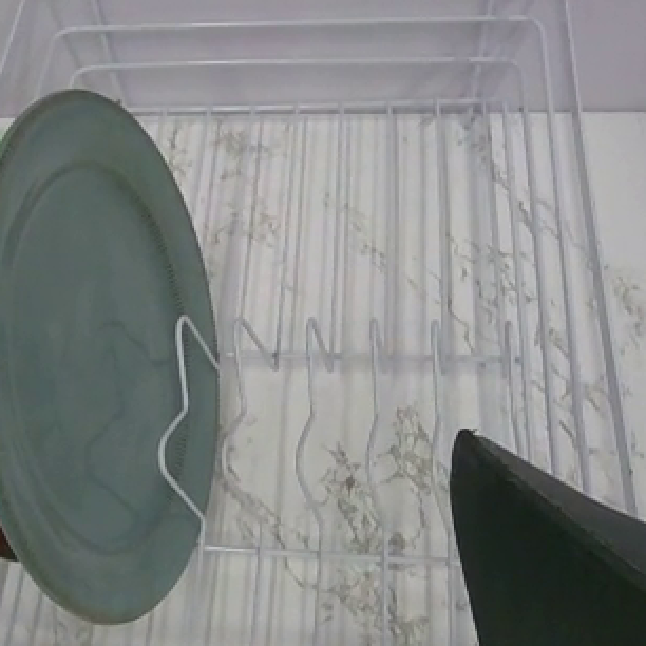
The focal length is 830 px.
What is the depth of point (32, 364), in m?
0.300
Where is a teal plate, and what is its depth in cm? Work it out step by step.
Position in the image: (85, 264)
Opposite edges: (75, 91), (106, 622)
Apparent size = sqrt((106 - 75)^2 + (622 - 91)^2) = 532 px
Real size ≈ 20.7 cm
Depth = focal length * real size / apparent size = 830 * 20.7 / 532 = 32.3 cm
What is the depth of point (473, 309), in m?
0.483
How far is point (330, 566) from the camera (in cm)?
42.1
